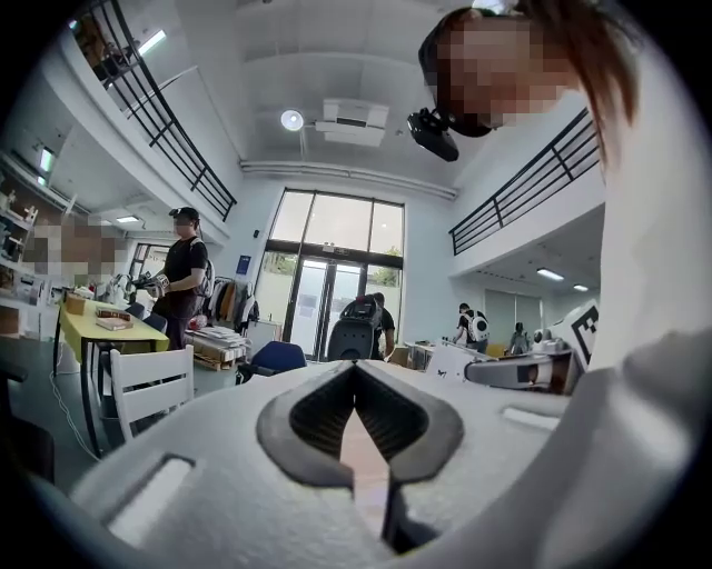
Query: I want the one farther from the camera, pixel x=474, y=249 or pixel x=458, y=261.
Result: Pixel x=458, y=261
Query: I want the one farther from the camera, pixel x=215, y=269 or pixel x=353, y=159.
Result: Pixel x=353, y=159
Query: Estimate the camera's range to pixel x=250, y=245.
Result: 3.65 meters
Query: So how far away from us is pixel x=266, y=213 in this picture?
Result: 3.90 meters
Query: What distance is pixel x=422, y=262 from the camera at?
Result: 4.01 meters
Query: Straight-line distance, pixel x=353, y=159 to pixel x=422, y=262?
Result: 3.43 meters
